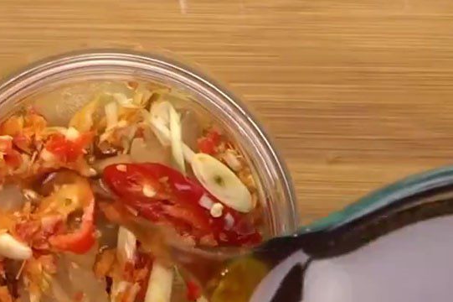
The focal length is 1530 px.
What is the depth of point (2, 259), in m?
0.41
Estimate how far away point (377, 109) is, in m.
0.44
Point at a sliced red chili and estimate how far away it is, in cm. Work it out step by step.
Location: (177, 203)
Opposite edges: (104, 169), (259, 240)
Span in pixels = √((259 − 104)² + (240 − 169)²) = 170 px
Actual span ≈ 4.5 cm
Depth = focal length × actual span ÷ span in pixels = 1530 × 4.5 ÷ 170 = 40.5 cm
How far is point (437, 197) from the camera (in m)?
0.35
